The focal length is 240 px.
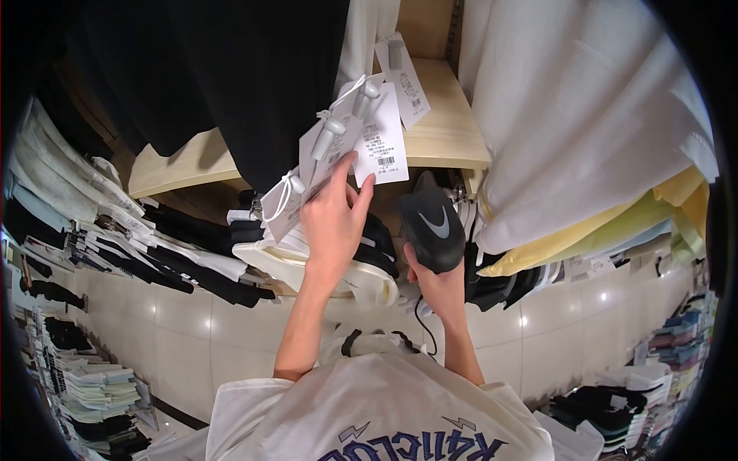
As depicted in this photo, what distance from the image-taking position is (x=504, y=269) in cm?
28.5

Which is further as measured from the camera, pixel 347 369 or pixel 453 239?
pixel 347 369

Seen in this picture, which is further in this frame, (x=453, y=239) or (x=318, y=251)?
(x=318, y=251)

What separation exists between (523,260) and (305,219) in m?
0.273

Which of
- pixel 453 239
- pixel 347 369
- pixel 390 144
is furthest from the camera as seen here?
pixel 347 369

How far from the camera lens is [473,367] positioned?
0.340 meters

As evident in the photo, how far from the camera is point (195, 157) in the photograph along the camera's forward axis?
1.082 feet

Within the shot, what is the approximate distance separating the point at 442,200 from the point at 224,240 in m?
0.721

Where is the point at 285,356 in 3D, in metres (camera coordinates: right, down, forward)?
(-0.133, 0.200, 0.341)

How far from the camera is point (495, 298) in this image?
799 mm

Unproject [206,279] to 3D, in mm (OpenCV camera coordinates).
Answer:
(-557, 147, 680)

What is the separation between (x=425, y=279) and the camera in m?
0.294

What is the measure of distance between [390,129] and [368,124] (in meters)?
0.029

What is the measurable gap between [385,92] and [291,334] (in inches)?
14.55

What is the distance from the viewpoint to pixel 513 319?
1373 mm

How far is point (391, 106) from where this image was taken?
258mm

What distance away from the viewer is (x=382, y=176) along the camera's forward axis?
322mm

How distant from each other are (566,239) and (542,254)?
0.150ft

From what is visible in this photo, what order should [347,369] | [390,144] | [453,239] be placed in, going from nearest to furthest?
[453,239] < [390,144] < [347,369]

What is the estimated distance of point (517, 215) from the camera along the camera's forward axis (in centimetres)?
20.8

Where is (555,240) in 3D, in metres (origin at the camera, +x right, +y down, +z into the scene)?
(0.179, 0.003, 0.169)

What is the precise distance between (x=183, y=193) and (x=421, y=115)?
1302 millimetres
